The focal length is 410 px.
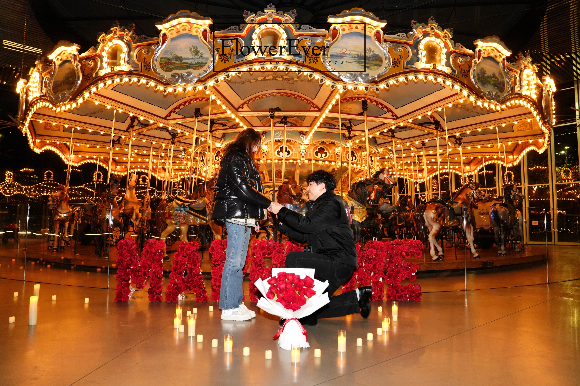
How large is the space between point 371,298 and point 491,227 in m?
6.48

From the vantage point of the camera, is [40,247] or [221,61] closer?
[221,61]

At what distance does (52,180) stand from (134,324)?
18420 mm

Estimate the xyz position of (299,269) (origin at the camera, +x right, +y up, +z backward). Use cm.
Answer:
(7, -54, -283)

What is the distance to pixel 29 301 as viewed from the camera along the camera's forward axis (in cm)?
456

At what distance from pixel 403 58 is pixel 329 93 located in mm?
2047

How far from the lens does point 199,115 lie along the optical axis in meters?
9.53

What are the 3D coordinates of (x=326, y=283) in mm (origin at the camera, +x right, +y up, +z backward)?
(259, -638, -2840)

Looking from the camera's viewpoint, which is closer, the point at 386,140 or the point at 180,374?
the point at 180,374

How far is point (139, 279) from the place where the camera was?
457cm

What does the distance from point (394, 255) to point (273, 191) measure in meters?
4.58

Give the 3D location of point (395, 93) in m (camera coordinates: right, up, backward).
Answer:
(2.22, 2.10, -8.52)

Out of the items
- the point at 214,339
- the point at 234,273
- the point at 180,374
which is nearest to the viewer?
the point at 180,374

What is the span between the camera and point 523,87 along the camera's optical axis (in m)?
7.63

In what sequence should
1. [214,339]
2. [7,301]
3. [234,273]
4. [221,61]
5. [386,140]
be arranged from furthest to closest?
1. [386,140]
2. [221,61]
3. [7,301]
4. [234,273]
5. [214,339]

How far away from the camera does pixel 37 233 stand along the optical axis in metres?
7.69

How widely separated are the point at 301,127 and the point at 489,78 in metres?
4.84

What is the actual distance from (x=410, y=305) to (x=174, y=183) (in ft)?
66.8

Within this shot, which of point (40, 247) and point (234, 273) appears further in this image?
point (40, 247)

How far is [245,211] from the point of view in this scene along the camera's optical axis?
3.65 meters

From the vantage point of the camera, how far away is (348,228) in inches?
140

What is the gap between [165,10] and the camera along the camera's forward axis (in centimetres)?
1694

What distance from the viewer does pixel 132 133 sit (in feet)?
36.9
